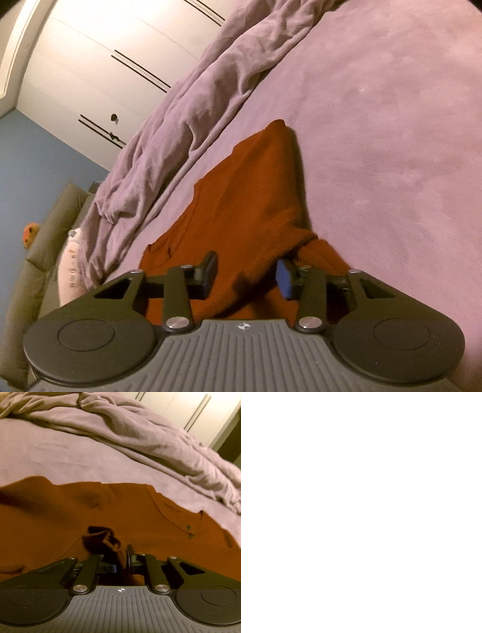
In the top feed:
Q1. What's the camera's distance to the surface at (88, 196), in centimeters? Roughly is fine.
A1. Estimated at 171 cm.

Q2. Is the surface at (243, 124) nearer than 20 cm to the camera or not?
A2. No.

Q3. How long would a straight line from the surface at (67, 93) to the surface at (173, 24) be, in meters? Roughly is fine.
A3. Close to 1.33 m.

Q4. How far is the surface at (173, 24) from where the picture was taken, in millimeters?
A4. It's roughly 1423 mm from the lens.

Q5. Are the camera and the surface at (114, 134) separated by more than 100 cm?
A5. Yes.

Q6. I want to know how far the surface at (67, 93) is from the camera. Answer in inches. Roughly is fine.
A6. Looks like 63 in.

